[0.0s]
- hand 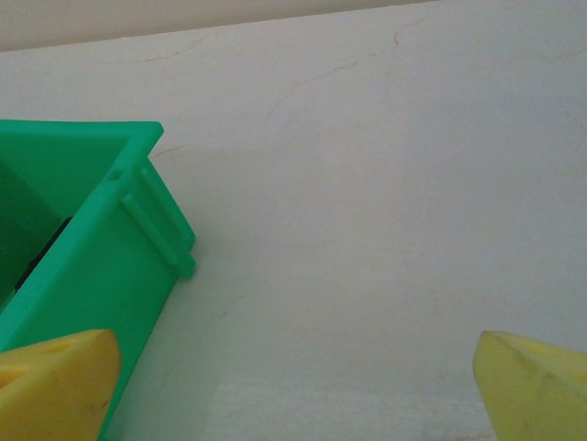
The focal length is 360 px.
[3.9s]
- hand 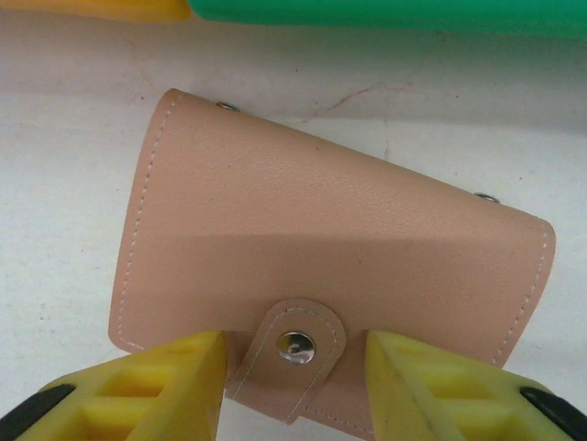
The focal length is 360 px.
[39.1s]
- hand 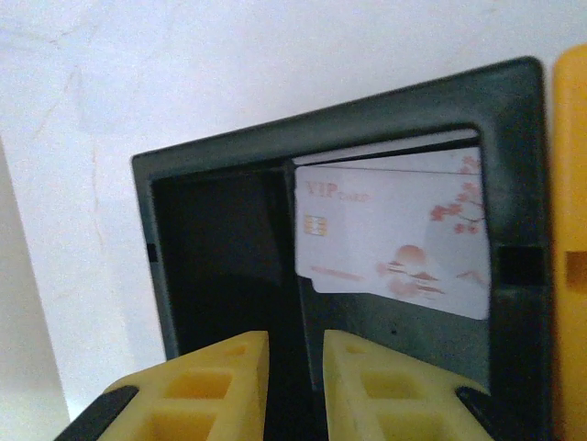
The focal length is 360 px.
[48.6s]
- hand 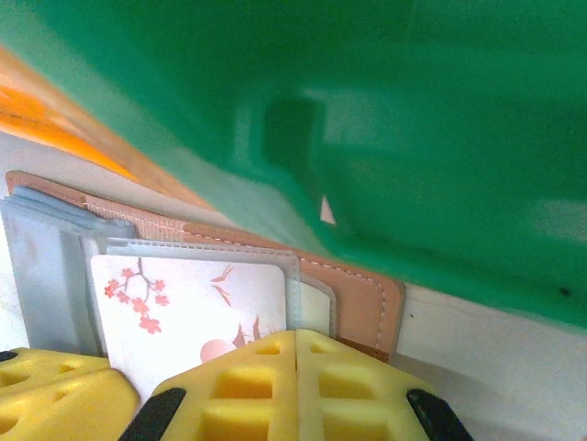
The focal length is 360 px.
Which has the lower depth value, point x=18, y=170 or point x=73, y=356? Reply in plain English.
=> It's point x=73, y=356.
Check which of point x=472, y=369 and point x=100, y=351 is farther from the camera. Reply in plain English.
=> Point x=100, y=351 is further.
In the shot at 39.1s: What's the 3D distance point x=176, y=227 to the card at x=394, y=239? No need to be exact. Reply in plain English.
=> My estimate is 9 centimeters.
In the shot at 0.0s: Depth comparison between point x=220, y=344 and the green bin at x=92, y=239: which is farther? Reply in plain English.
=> Point x=220, y=344 is further.
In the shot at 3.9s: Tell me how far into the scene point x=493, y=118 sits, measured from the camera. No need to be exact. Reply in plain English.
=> Its depth is about 10 centimeters.
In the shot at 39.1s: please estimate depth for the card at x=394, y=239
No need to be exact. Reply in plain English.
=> Roughly 15 centimeters.
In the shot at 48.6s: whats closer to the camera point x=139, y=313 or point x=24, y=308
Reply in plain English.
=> Point x=139, y=313 is closer.
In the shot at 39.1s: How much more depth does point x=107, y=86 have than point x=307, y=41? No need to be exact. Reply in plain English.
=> About 10 centimeters further away.
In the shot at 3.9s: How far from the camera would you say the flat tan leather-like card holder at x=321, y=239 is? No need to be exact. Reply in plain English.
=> The camera is 9 centimeters from the flat tan leather-like card holder at x=321, y=239.
